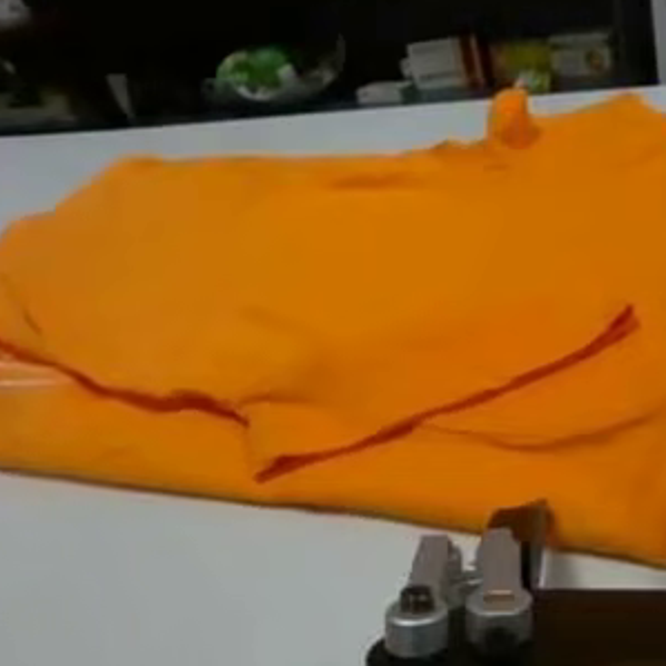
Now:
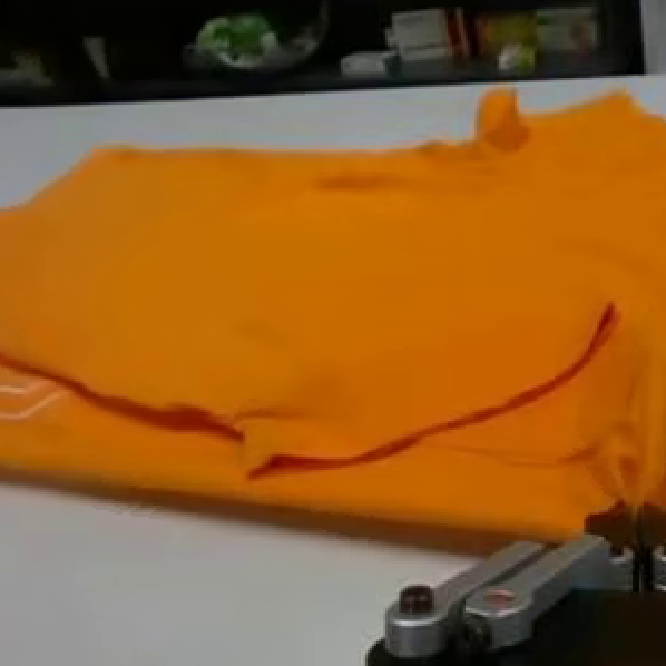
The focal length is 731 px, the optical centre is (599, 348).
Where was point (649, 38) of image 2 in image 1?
[662, 57]
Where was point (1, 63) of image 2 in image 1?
[27, 102]
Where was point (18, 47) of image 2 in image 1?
[44, 85]
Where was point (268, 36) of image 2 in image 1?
[285, 69]
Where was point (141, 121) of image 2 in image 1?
[152, 144]
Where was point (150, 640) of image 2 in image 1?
out of view
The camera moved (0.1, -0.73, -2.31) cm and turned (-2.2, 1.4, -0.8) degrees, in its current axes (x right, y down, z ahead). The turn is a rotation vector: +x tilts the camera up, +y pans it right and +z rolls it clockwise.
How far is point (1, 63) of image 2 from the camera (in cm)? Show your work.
Match in image 1: (27, 102)
Lens distortion: too large to triangulate
Estimated depth ≈ 215.3 cm
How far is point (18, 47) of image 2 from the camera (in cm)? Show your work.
Match in image 1: (44, 85)
Lens distortion: small
With the camera's turn undone = (44, 85) rotated by (2.2, -1.4, 0.8) degrees = (11, 39)
Parallax in y = 39 − 47 = -8 px, too small to triangulate
Estimated depth ≈ 211.2 cm
